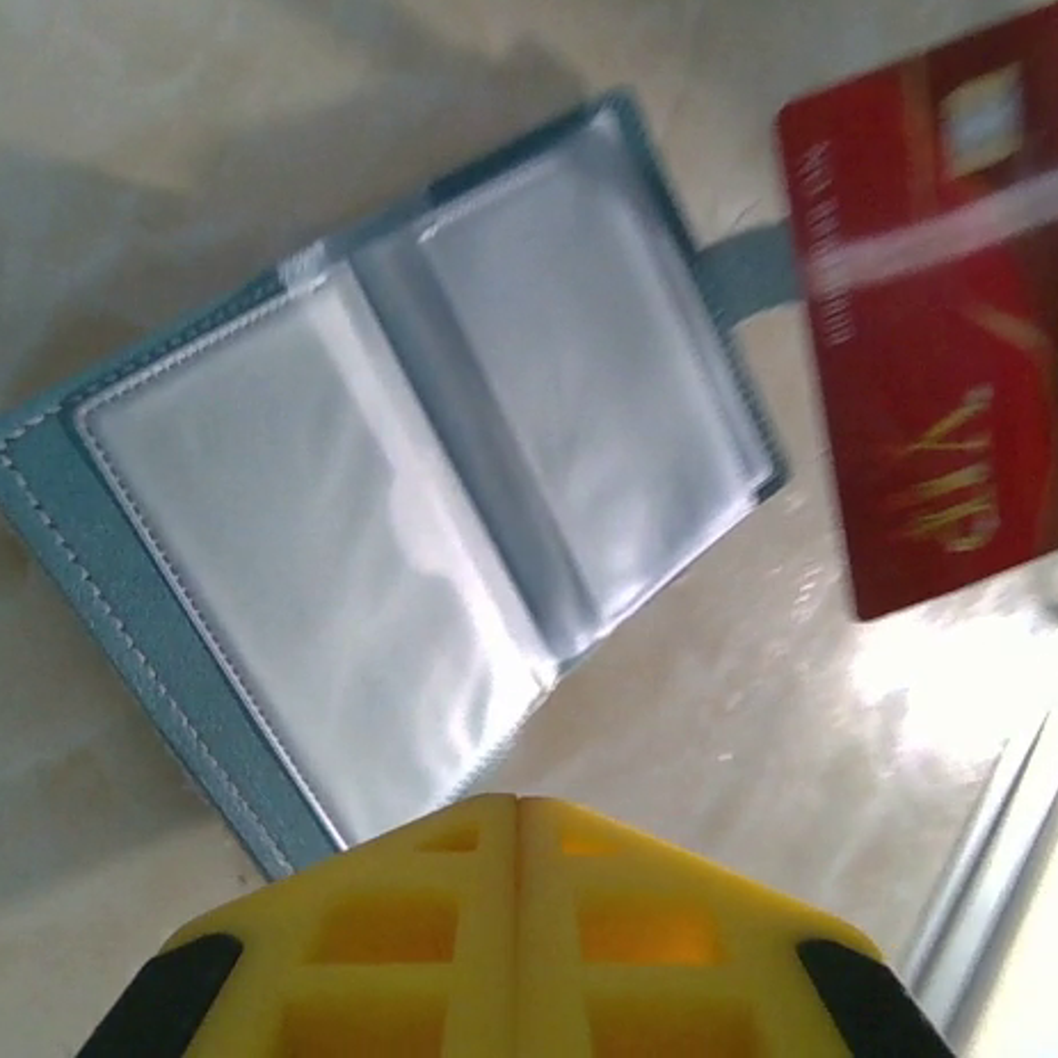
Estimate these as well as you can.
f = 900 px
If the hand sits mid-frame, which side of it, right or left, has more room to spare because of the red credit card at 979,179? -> left
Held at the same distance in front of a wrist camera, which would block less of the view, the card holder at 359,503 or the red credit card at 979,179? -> the red credit card
